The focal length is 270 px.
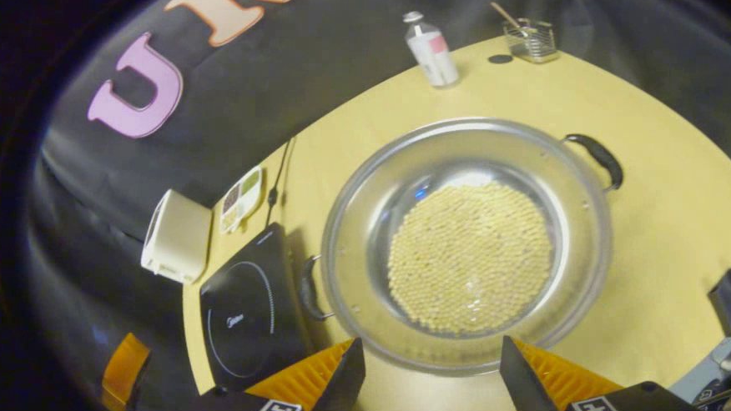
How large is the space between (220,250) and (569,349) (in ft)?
2.221

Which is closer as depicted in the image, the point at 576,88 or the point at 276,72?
the point at 576,88

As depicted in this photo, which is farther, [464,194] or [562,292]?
[464,194]

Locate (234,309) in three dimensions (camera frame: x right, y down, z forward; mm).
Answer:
(-216, 170, 353)

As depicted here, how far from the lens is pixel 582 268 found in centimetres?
16.0

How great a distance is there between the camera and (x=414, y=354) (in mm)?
196

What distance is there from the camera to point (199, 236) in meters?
0.603

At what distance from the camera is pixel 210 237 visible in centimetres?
63.9

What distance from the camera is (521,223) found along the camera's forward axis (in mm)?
244

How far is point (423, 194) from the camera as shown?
32.1 cm

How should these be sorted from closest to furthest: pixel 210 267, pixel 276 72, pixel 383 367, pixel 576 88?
pixel 383 367, pixel 576 88, pixel 276 72, pixel 210 267

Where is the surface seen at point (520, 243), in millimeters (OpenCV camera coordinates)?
(156, 41, 235)

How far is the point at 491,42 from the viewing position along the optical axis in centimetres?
50.1

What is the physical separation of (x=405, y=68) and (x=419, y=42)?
22.2 centimetres

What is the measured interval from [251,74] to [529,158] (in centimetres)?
56.0

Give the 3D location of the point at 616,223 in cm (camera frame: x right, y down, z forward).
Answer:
(25.6, 1.2, 18.6)

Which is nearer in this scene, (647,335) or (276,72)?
(647,335)

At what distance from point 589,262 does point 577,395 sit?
15.8cm

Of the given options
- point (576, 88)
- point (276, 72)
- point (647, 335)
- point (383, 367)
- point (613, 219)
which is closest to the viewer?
point (647, 335)

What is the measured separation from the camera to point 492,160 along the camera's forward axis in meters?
0.265

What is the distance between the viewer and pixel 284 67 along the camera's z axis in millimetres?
491

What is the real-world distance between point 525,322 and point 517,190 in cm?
15.8

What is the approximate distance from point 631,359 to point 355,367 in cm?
25.3
